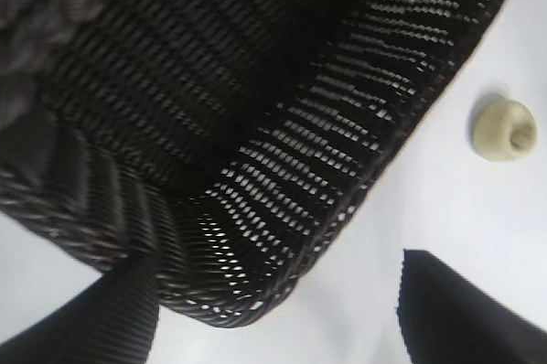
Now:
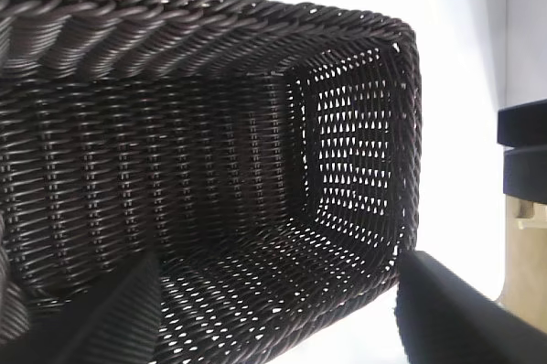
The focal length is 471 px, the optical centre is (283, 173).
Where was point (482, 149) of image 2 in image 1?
out of view
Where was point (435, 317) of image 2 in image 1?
on the gripper
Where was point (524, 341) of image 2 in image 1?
on the gripper
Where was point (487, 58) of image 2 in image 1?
out of view
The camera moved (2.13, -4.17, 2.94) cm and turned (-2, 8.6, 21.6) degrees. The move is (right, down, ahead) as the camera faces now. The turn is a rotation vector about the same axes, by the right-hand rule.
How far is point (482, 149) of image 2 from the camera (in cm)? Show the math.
Match in image 1: out of view, so can't triangulate
Estimated depth ≈ 62.9 cm
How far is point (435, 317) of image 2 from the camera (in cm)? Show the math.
Match in image 1: it moves with the camera, so can't triangulate
Estimated depth ≈ 10.5 cm
